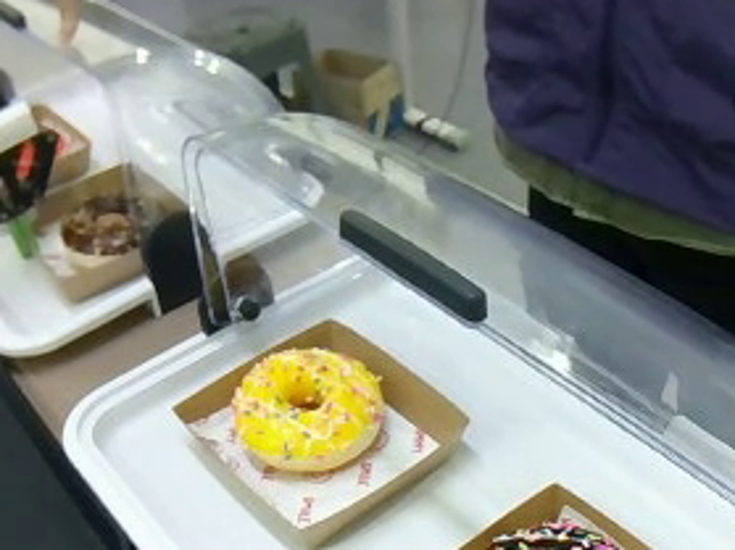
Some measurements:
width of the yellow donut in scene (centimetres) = 9.0
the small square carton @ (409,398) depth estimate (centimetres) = 60.4
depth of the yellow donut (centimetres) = 60.0
